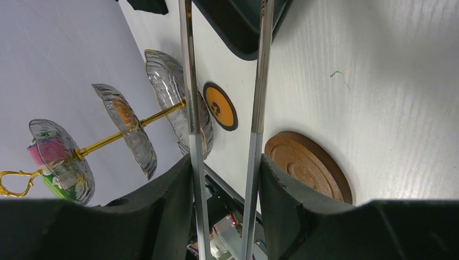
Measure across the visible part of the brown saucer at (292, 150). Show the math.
Real span ≈ 9.1 cm
Opposite edges: (271, 137), (350, 190)
Apparent span = √((350 - 271)² + (190 - 137)²) = 95 px
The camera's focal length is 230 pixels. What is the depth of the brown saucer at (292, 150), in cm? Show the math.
Depth = focal length × real span / apparent span = 230 × 9.1 / 95 = 22.0 cm
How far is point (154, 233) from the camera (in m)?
0.06
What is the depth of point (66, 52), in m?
0.58
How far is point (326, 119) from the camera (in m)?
0.19
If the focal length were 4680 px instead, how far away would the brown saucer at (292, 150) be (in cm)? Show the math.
Depth = focal length × real span / apparent span = 4680 × 9.1 / 95 = 448.3 cm
